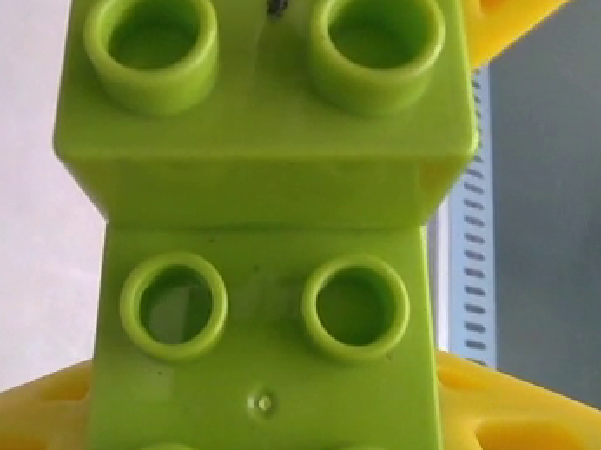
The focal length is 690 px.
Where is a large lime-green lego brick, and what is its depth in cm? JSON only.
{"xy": [264, 153], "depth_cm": 5.2}
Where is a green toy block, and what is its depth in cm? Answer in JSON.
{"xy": [264, 70], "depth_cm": 5.4}
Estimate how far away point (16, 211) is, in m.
0.292
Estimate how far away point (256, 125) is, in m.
0.052
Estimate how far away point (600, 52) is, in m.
0.579
